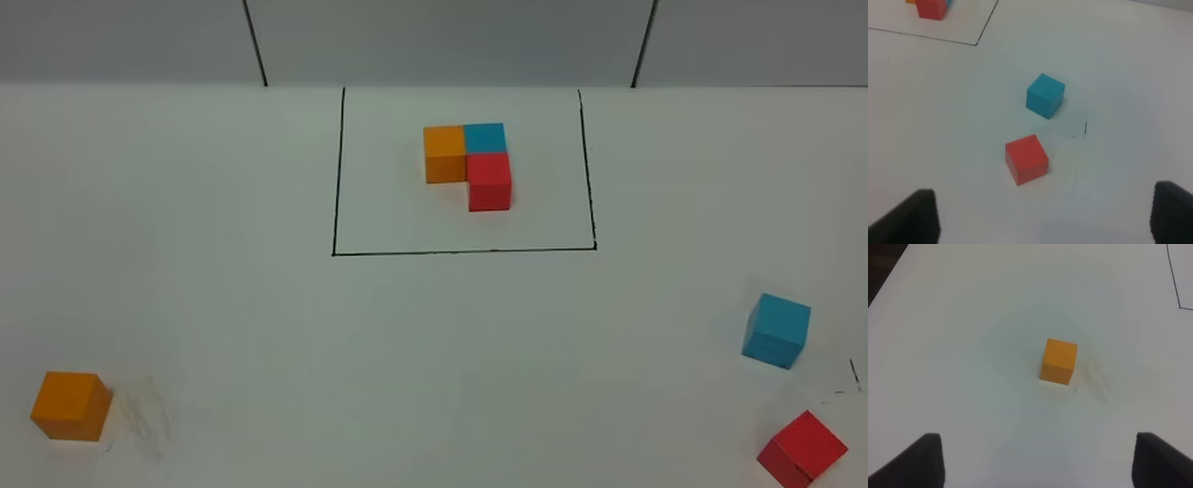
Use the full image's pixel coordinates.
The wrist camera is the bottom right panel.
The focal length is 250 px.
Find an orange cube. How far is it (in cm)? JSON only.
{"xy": [1059, 361], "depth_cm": 27.2}
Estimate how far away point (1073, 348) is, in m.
0.279
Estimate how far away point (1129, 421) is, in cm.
28.3
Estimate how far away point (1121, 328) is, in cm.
35.0
